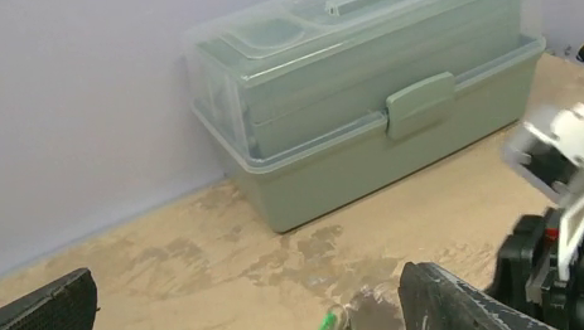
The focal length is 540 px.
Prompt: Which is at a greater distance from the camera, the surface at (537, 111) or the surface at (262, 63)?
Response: surface at (537, 111)

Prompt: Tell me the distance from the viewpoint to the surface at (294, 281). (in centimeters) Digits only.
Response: 58.5

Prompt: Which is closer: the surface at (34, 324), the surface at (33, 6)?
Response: surface at (34, 324)

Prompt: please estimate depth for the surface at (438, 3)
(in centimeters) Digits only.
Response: 61.6

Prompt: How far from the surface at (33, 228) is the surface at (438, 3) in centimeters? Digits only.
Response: 57.1

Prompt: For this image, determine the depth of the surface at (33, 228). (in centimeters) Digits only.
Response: 69.4

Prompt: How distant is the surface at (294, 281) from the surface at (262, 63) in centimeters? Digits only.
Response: 23.4

